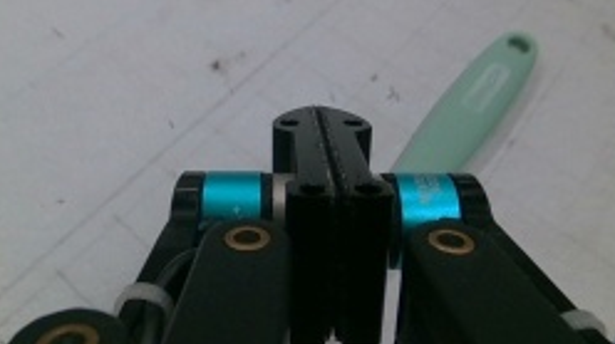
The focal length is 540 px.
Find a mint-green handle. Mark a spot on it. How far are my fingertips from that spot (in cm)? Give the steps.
Where the fingertips would meet: pixel (311, 164), depth: about 11.4 cm
Mint-green handle: pixel (469, 95), depth: about 17.6 cm
Ahead = object depth - fingertip depth = 17.6 - 11.4 = 6.2 cm
Right of the fingertips: about 5.7 cm
Down from the fingertips: about -1.9 cm
Straight-line distance = sqrt(ahead^2 + right^2 + down^2) = sqrt(6.2^2 + 5.7^2 + (-1.9)^2) = 8.6 cm
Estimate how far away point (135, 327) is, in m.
0.06
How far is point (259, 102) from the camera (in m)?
0.17
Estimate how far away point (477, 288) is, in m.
0.06
